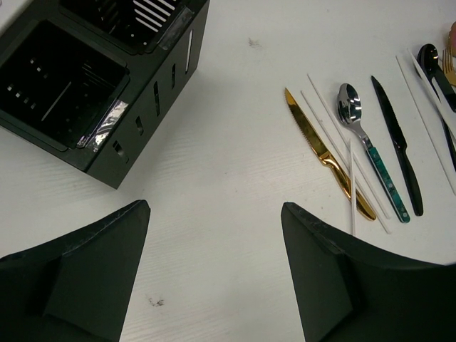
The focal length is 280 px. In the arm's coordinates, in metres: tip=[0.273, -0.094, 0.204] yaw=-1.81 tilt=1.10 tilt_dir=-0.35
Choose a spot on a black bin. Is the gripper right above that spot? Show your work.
Black bin: pixel (71, 78)
Where the gripper would land: (187, 220)
Gap right in the picture: about -0.130 m
Gap up in the picture: about 0.144 m
Picture right, in the arm's axes = (cos(yaw), sin(yaw)) = (cos(-1.81), sin(-1.81)) = (-0.237, -0.972)
Picture up, in the arm's axes = (-sin(yaw), cos(yaw)) = (0.972, -0.237)
Move = gap right * picture right + gap up * picture up = -0.130 * (-0.237, -0.972) + 0.144 * (0.972, -0.237) = (0.171, 0.092) m
Target = tip + move = (0.273, -0.094) + (0.171, 0.092) = (0.444, -0.002) m
Length of the move = sqrt(0.171^2 + 0.092^2) = 0.194 m
Lined up (within 0.02 m)? 0.194 >= 0.02, so no
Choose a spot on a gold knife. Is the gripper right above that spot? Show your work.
Gold knife: pixel (328, 153)
Where the gripper would land: (187, 220)
Gap right in the picture: about 0.187 m
Gap up in the picture: about 0.092 m
Picture right, in the arm's axes = (cos(yaw), sin(yaw)) = (cos(-1.81), sin(-1.81)) = (-0.237, -0.972)
Picture up, in the arm's axes = (-sin(yaw), cos(yaw)) = (0.972, -0.237)
Move = gap right * picture right + gap up * picture up = 0.187 * (-0.237, -0.972) + 0.092 * (0.972, -0.237) = (0.045, -0.204) m
Target = tip + move = (0.273, -0.094) + (0.045, -0.204) = (0.318, -0.298) m
Length of the move = sqrt(0.045^2 + (-0.204)^2) = 0.209 m
Lined up (within 0.02 m)? 0.209 >= 0.02, so no
